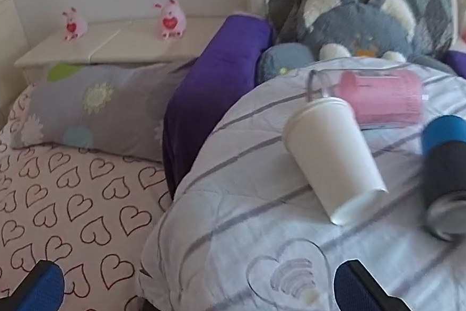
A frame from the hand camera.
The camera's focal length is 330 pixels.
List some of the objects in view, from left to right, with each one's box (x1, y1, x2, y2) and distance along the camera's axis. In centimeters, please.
- gray floral pillow: [12, 62, 191, 162], 98.8 cm
- pink pig figurine: [63, 7, 88, 40], 136.0 cm
- purple cushion: [163, 15, 272, 196], 73.7 cm
- white paper cup: [283, 97, 387, 226], 25.2 cm

